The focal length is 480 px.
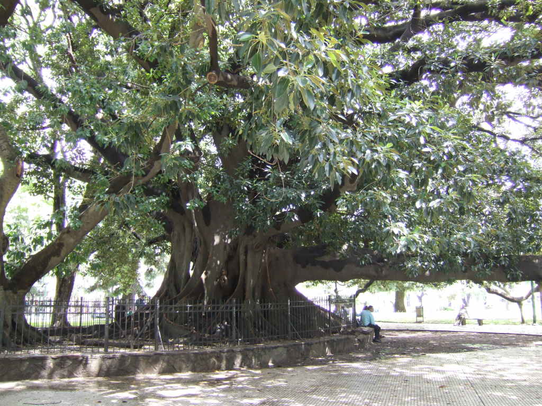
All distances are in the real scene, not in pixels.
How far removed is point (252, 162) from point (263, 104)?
235 inches

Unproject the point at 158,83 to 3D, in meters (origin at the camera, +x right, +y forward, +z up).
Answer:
(-2.35, 10.04, 2.50)

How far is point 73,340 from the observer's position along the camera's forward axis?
11.3 m

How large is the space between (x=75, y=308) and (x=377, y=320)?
24.1m

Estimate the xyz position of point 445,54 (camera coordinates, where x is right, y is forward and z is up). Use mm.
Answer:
(3852, 10625, 3291)

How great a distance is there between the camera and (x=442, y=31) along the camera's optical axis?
38.0ft

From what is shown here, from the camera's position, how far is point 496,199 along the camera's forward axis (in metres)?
11.3

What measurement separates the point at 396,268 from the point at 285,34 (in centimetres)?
881

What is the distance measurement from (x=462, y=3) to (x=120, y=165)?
909 centimetres

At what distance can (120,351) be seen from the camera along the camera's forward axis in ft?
32.0

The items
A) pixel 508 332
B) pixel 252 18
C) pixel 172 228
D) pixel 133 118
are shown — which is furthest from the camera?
pixel 508 332

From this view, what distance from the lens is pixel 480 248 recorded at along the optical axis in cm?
1203

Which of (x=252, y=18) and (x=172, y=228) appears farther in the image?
(x=172, y=228)

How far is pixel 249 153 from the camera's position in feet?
40.4

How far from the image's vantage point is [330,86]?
218 inches

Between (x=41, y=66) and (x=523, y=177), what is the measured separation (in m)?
11.6

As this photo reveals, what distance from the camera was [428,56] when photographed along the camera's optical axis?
10773mm

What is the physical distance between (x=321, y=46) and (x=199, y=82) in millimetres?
4033

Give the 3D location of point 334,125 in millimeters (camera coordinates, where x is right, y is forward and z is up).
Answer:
(850, 6469, 1050)

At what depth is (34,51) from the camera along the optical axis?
10570 millimetres

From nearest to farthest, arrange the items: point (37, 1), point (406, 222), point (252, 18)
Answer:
point (252, 18)
point (406, 222)
point (37, 1)

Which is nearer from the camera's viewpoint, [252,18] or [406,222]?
[252,18]

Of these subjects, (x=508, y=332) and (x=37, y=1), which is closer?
(x=37, y=1)
